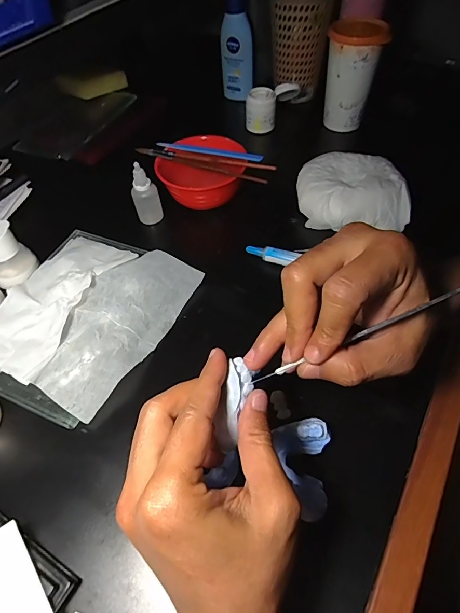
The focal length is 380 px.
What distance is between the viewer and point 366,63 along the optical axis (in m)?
0.48

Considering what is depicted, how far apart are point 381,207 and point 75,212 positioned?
17.27 inches

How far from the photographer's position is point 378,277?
0.636ft

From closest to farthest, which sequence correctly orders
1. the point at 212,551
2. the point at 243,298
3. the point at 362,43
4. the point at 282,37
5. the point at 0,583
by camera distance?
1. the point at 212,551
2. the point at 0,583
3. the point at 243,298
4. the point at 362,43
5. the point at 282,37

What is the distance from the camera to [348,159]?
1.508ft

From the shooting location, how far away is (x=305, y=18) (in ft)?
1.71

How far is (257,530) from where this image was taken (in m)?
0.18

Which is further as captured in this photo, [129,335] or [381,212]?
[381,212]

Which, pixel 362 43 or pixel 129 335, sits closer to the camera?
pixel 129 335

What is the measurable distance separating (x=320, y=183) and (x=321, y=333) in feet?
0.92

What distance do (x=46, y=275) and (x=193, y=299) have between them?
0.509 ft

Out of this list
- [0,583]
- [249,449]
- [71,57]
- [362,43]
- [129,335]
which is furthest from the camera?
[71,57]

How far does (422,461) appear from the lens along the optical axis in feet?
0.93

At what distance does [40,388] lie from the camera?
323mm

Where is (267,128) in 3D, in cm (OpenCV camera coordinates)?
(5.7, -26.8, 56.4)

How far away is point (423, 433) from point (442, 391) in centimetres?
3.9

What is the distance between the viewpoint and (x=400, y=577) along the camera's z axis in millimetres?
240

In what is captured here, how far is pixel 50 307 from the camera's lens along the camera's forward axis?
36.3 centimetres

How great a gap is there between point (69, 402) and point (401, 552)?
27.1cm

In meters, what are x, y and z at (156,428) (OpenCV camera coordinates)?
(-0.039, 0.065, 0.199)

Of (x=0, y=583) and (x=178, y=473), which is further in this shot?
(x=0, y=583)

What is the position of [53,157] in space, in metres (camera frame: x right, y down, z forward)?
(-0.256, -0.216, 0.545)

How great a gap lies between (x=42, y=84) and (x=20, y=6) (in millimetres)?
306
